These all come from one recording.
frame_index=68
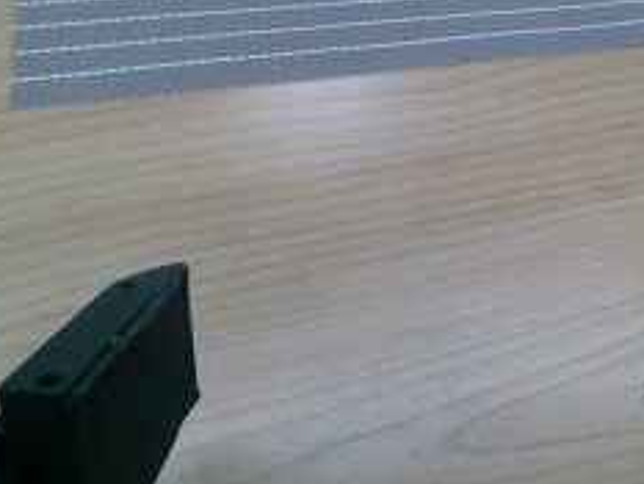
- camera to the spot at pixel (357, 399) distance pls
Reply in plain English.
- From the viewpoint of this photo, the spot at pixel (357, 399) is 5.2 in away.
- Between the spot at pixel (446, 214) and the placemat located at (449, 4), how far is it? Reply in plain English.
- As the crow flies, the placemat located at (449, 4) to the spot at pixel (446, 214) is 3.9 in.
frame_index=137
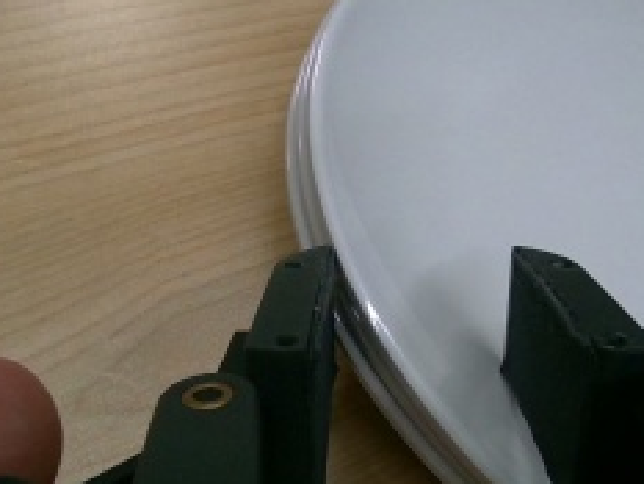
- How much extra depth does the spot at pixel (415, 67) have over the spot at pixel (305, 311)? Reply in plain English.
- Subtracting the depth of the spot at pixel (305, 311) from that of the spot at pixel (415, 67) gives 2.5 in.
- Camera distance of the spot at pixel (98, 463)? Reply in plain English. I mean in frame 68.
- The spot at pixel (98, 463) sits 2.7 in from the camera.
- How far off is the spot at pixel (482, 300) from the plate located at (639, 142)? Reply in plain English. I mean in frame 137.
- As the crow flies, the plate located at (639, 142) to the spot at pixel (482, 300) is 3.5 in.
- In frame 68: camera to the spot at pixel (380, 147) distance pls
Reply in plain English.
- Relative to the camera, the spot at pixel (380, 147) sits at a depth of 7.0 in.
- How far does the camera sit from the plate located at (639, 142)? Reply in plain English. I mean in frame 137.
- The distance from the camera to the plate located at (639, 142) is 6.5 in.
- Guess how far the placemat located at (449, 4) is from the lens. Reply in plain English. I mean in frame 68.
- The range from the camera to the placemat located at (449, 4) is 8.7 in.
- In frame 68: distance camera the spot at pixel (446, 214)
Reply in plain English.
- The depth of the spot at pixel (446, 214) is 6.5 in.
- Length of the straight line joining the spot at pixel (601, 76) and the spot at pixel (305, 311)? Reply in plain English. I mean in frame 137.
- distance from the spot at pixel (601, 76) to the spot at pixel (305, 311) is roughly 5.5 in
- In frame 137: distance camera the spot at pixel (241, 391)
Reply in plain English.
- The range from the camera to the spot at pixel (241, 391) is 2.7 in.
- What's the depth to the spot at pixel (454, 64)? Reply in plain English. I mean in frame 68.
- The spot at pixel (454, 64) has a depth from the camera of 7.9 in.
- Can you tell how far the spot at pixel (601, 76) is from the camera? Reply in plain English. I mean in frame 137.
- Measured from the camera, the spot at pixel (601, 76) is 6.8 in away.
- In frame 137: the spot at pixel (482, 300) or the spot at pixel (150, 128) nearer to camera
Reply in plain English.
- Comparing the spot at pixel (482, 300) and the spot at pixel (150, 128), the smaller distance from the camera belongs to the spot at pixel (482, 300).
